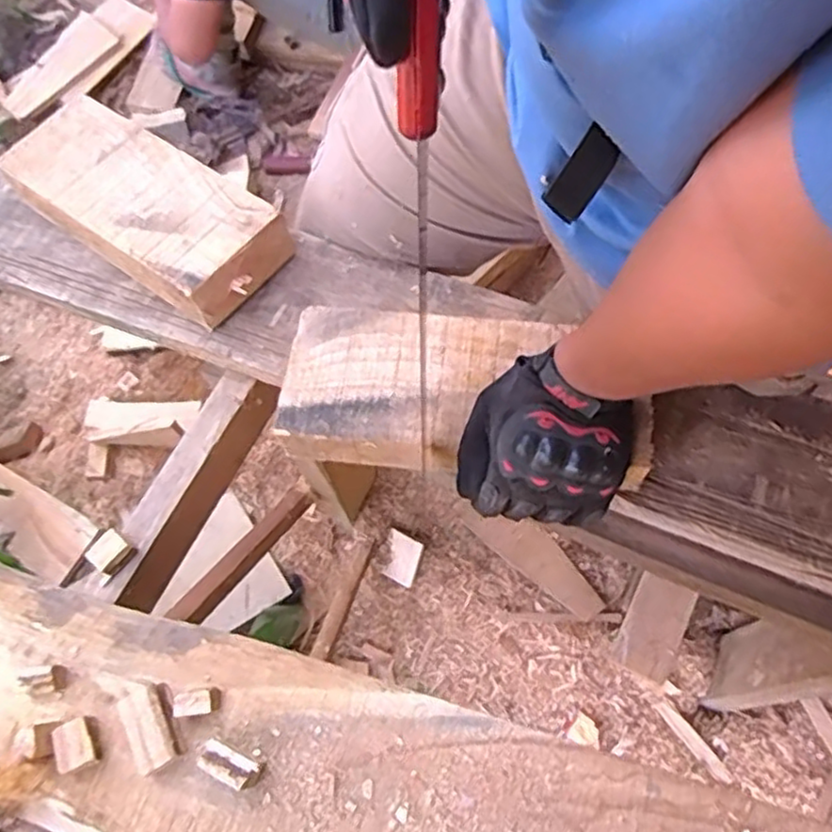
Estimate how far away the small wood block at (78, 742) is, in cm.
50.8
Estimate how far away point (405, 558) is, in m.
1.25
